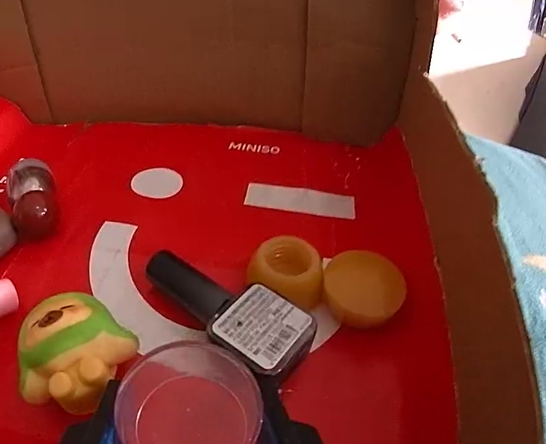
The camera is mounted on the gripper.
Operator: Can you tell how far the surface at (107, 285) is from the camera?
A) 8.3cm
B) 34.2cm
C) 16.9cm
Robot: C) 16.9cm
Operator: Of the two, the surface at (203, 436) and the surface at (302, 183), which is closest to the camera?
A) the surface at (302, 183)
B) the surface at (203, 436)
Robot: B) the surface at (203, 436)
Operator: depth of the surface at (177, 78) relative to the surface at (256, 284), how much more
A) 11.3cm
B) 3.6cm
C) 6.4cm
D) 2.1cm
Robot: A) 11.3cm
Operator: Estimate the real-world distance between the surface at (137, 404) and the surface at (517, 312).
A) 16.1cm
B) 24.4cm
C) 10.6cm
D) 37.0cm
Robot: C) 10.6cm
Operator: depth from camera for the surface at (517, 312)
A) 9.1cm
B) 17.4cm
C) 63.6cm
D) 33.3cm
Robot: A) 9.1cm
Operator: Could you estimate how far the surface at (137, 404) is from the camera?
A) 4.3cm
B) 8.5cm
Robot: B) 8.5cm
